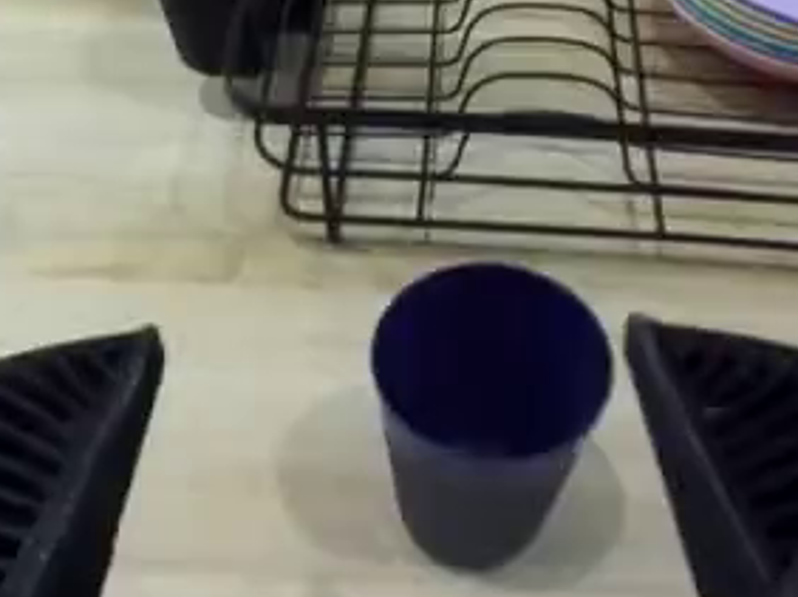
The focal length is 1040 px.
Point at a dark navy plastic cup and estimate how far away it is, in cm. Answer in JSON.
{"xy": [490, 340], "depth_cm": 37.3}
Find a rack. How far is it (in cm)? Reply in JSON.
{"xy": [471, 46], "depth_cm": 58.2}
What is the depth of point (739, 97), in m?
0.553
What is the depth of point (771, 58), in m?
0.502
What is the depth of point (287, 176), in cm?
49.6
